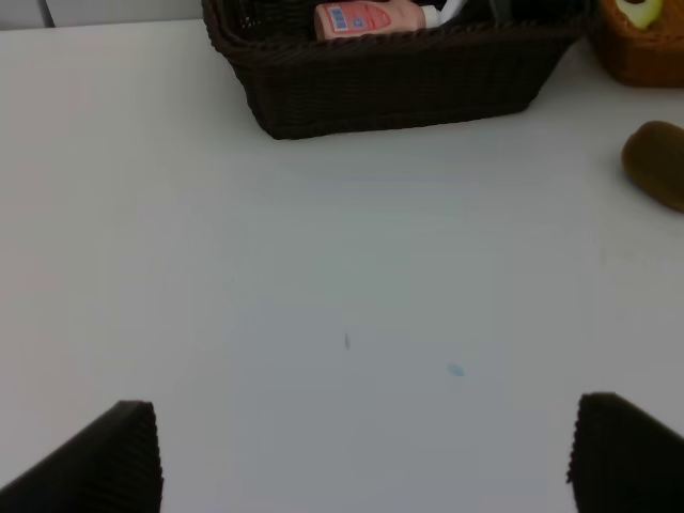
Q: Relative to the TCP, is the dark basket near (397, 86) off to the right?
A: yep
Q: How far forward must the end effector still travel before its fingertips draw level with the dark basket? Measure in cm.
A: 41.9 cm
